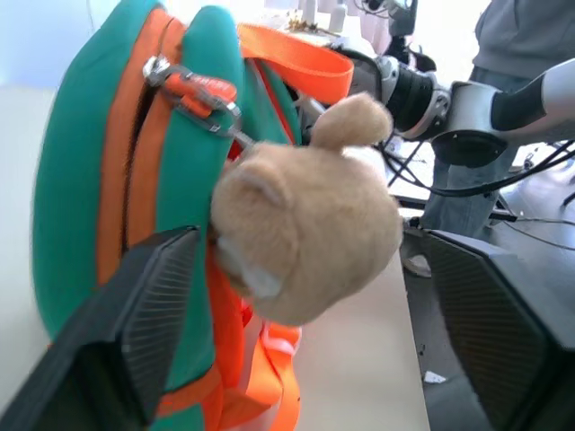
### Point [367, 195] to point [103, 190], how far? [millimeters]
89 mm.

### Point [175, 36] to point [302, 151], how far? [millimeters]
70 mm.

### Point [186, 191] to point [79, 215], how far? [millimeters]
37 mm.

